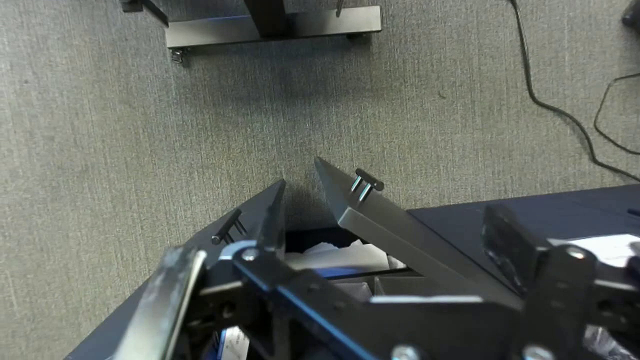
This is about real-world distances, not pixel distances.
The straight-line distance between point (172, 243) and point (412, 101) is 89 cm.
From the viewpoint of this photo, point (378, 224) is 35 cm away.
In this image, the depth of point (115, 140) is roughly 114 cm.
The distance from the camera to point (70, 90) comes out to 111 cm.
From where the picture was taken, point (74, 20) is about 109 cm away.
distance from point (594, 133) to point (74, 20) is roughly 165 cm
